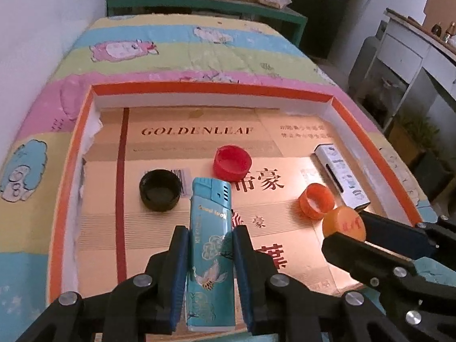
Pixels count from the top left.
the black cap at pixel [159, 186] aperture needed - 1.2 in
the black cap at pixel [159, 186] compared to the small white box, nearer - the black cap
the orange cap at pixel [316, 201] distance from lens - 7.7 in
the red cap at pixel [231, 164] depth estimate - 8.2 in
